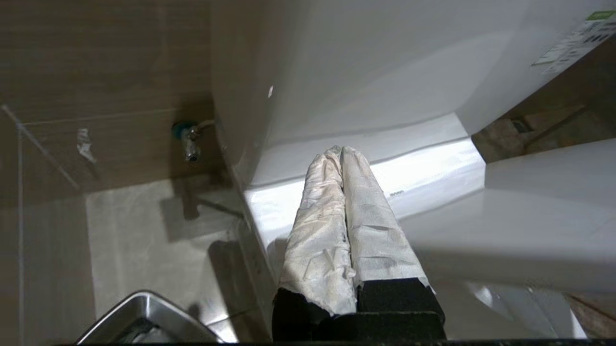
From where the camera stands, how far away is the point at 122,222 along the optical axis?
0.713 metres

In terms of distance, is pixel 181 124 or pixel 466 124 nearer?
pixel 466 124

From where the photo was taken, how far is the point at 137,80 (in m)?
0.481

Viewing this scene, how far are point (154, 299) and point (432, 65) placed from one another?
16.57 inches

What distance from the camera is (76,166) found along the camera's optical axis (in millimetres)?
612

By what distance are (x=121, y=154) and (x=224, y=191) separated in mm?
256

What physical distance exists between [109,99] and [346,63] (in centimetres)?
44.7

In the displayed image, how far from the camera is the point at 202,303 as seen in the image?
2.246 feet

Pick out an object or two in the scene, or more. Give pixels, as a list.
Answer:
- water valve (188,140)

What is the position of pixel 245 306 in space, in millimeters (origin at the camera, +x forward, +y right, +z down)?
(711, -144, 295)

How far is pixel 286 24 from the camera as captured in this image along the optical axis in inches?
7.12

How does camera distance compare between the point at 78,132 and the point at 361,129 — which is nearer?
the point at 361,129

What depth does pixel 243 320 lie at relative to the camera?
2.291 feet

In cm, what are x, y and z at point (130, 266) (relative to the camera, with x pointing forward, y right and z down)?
(68.8, -39.5, 19.7)

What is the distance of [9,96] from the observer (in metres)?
0.429

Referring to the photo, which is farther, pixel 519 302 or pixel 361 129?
pixel 519 302

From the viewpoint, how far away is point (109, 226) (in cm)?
70.4

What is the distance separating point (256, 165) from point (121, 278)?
1.804 feet
